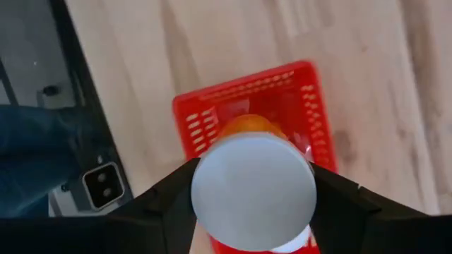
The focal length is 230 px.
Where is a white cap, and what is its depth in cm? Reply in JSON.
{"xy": [255, 195], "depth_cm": 8.2}
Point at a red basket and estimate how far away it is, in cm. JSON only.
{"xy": [277, 94], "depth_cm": 20.9}
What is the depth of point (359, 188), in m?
0.07
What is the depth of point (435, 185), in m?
0.19
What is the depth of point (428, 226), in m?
0.04
